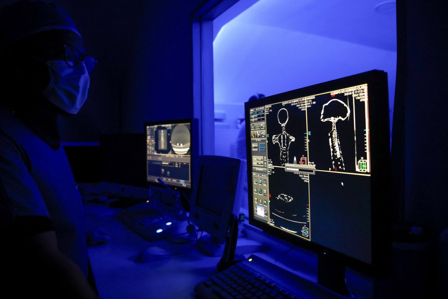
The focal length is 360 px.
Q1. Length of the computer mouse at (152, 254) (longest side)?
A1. About 10.7 centimeters

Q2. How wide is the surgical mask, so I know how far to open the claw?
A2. About 16.6 centimeters

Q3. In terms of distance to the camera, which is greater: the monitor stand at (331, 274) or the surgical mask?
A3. The surgical mask

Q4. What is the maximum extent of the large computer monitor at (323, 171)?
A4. About 46.6 centimeters

